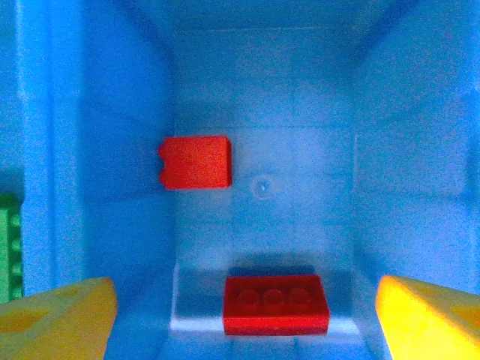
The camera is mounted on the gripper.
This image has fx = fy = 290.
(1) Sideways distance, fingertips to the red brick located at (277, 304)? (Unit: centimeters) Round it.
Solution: Right 2 centimeters.
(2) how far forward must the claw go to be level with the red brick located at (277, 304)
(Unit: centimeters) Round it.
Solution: About 6 centimeters.
